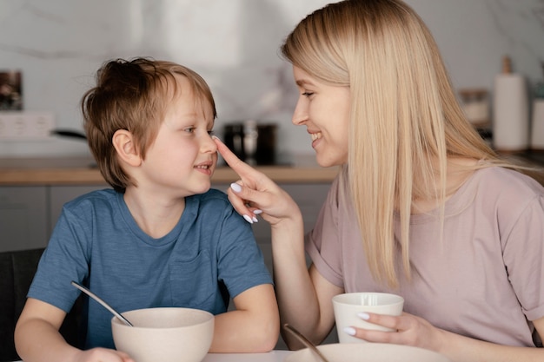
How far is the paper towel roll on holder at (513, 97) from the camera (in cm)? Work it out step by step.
Opposite edges: (509, 56), (509, 151)
Actual size across the line of sight ≈ 38.6 cm
Size in pixels = 151 − 56 = 95 px
Focal length ≈ 760 px
Distance = focal length × actual size ÷ size in pixels = 760 × 38.6 ÷ 95 = 308.8 cm
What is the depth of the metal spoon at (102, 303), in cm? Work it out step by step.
Opposite edges: (72, 281), (133, 326)
Actual size across the line of sight ≈ 10.0 cm
Size in pixels = √((133 − 72)² + (326 − 281)²) = 76 px
Distance = focal length × actual size ÷ size in pixels = 760 × 10.0 ÷ 76 = 100.0 cm
